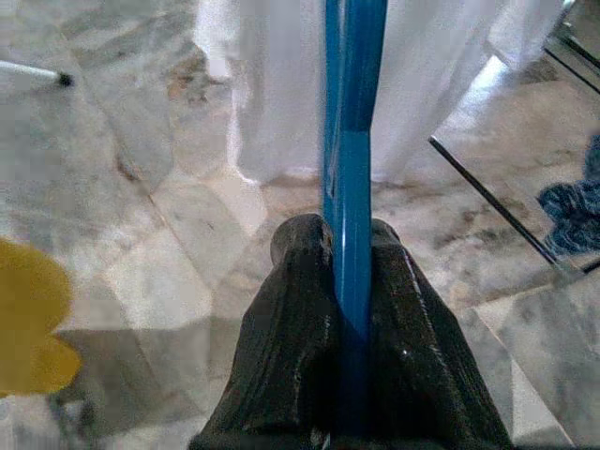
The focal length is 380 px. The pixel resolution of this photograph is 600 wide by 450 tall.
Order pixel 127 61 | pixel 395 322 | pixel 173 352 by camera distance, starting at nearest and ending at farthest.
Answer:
pixel 395 322 → pixel 173 352 → pixel 127 61

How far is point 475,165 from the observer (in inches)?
39.55

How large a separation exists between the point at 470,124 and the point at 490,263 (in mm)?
423

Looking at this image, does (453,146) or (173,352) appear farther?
(453,146)

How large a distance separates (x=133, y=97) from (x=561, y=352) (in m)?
1.14

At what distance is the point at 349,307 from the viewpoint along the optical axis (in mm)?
65

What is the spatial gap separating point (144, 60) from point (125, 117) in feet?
0.63

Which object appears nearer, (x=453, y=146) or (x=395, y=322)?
(x=395, y=322)

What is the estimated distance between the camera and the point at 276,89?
539mm

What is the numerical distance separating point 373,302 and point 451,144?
41.88 inches

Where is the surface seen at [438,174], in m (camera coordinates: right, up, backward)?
(0.354, 0.120, -0.966)

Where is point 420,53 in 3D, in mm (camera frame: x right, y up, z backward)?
(178, 247, -555)

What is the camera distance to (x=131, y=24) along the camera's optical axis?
3.390 ft

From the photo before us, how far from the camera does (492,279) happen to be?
866 millimetres

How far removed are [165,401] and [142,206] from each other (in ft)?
1.28

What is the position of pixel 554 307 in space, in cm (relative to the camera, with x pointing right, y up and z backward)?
(58.5, -19.6, -86.7)

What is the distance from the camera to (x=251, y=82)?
513 mm

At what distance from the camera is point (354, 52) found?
0.07 metres

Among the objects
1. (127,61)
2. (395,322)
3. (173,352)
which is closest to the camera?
(395,322)

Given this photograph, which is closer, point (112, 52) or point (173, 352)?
point (173, 352)

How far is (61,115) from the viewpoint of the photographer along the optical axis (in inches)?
34.59

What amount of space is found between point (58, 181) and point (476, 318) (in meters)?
0.94

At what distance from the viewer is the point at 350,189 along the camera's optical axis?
0.07 m
